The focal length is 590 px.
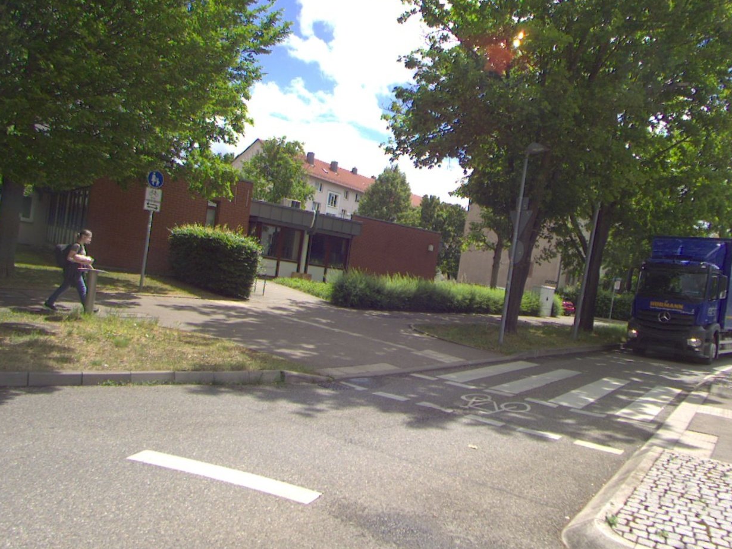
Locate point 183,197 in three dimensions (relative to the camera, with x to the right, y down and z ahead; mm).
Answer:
(-6406, -2591, 21066)

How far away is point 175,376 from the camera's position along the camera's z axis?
710 centimetres

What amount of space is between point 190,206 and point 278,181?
112ft

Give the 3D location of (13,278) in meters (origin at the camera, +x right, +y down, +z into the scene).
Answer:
(-8.28, 0.10, 14.17)

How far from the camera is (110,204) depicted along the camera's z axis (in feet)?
65.0

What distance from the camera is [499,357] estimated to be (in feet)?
44.2

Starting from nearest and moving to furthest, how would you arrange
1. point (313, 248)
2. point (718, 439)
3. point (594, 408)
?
1. point (718, 439)
2. point (594, 408)
3. point (313, 248)

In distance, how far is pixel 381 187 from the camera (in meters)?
65.4

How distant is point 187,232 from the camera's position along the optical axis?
19.0 m

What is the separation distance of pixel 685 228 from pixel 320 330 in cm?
2004

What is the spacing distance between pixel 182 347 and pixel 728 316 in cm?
1779

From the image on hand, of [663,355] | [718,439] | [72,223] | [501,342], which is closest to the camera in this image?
[718,439]

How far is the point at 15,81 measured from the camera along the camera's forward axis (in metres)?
6.06

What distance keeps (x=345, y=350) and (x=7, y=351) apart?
567cm

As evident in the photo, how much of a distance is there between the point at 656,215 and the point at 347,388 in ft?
65.7

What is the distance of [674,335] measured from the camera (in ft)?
58.5

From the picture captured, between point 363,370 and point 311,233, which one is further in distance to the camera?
point 311,233

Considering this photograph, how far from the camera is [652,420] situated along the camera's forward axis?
8.36 meters

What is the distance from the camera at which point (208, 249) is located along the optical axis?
1751 centimetres

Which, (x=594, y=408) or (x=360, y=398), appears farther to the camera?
(x=594, y=408)

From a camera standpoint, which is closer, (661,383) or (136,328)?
(136,328)

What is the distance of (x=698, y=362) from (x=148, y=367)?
17.8 metres

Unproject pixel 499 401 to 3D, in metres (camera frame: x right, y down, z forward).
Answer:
(1.99, 1.82, 8.58)
